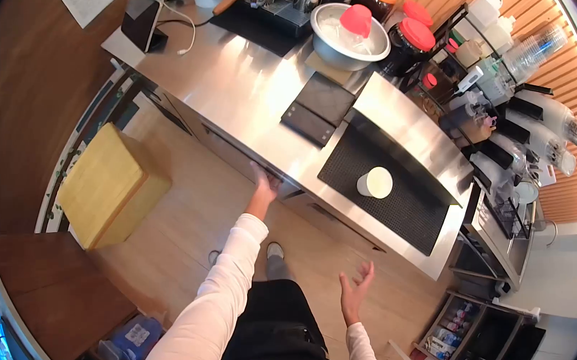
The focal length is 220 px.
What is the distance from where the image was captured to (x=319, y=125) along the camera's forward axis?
1.742ft

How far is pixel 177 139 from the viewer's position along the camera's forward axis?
4.035 feet

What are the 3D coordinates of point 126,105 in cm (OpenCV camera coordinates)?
(-96.8, -44.6, 99.8)

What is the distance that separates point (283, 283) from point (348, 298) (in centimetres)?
33.8

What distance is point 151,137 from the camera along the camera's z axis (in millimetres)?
1191

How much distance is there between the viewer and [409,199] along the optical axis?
1.877 ft

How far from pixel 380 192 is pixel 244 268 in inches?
13.21

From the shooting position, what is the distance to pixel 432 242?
0.56m

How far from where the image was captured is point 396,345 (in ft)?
4.04

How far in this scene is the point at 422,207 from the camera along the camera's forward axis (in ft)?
1.88

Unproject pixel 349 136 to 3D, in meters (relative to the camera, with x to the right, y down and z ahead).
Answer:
(0.163, -0.117, 0.565)

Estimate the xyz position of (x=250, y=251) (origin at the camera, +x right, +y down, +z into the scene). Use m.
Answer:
(-0.070, 0.132, 0.385)

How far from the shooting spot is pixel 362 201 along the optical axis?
54.5 centimetres

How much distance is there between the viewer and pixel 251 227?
42.9 cm
